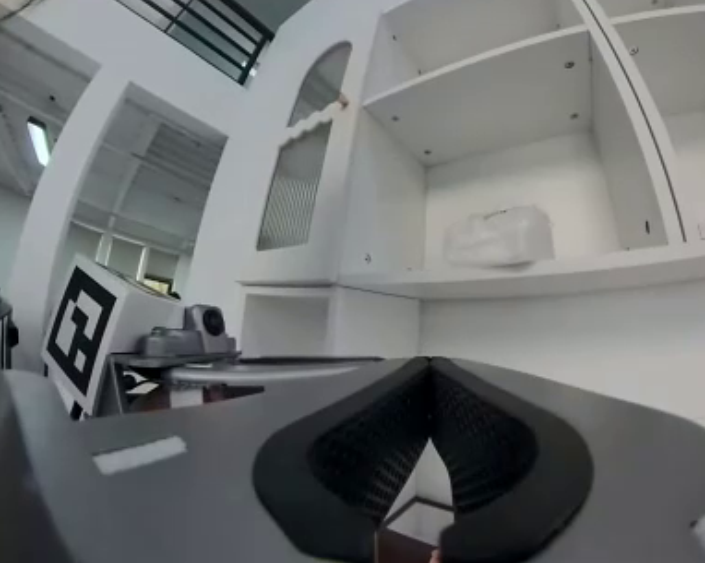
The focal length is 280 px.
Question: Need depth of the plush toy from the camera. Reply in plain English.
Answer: I can't see the plush toy here.

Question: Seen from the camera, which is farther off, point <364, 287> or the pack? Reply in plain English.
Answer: In terms of distance to the camera, between point <364, 287> and the pack the larger belongs to point <364, 287>.

